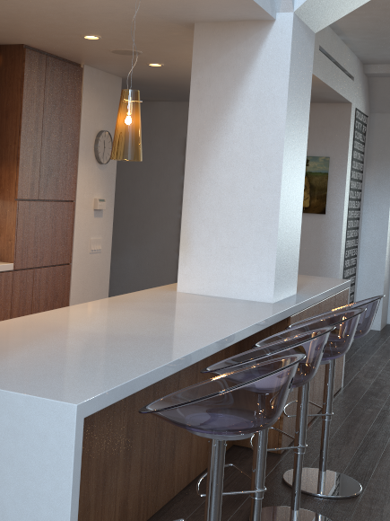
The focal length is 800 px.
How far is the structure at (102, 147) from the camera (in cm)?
714.1
